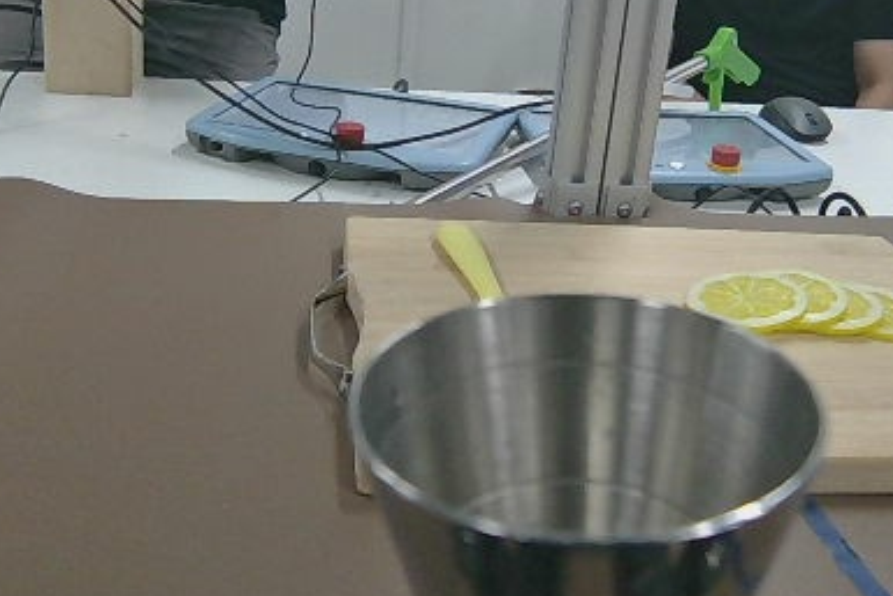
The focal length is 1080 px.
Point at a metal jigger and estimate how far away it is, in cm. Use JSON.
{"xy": [592, 464], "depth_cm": 13.9}
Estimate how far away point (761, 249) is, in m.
0.621
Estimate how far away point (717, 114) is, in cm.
125.8
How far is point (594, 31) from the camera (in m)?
0.636
